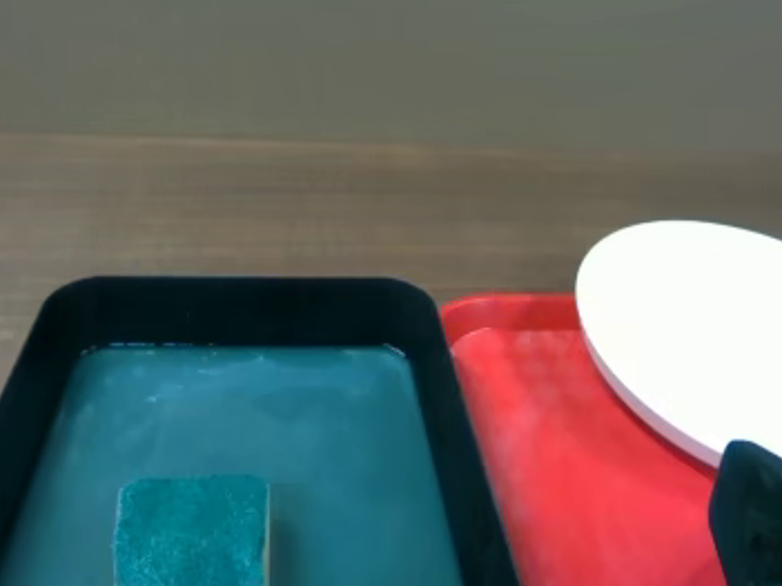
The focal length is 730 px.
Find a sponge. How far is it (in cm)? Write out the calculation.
Position in the image: (192, 542)
Endpoints: (114, 550), (264, 550)
Apparent span = 264 - 114 = 150 px
True span: about 5.0 cm
Depth = focal length * true span / apparent span = 730 * 5.0 / 150 = 24.3 cm
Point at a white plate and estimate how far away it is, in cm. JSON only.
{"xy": [765, 348], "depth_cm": 39.0}
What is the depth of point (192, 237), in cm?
47.4
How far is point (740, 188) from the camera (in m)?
0.59
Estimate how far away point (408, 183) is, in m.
0.56
